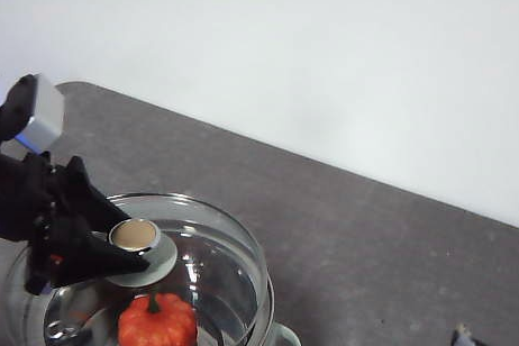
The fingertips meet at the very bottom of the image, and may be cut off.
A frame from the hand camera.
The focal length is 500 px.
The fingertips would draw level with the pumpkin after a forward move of 335 millimetres.
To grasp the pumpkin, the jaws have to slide left.
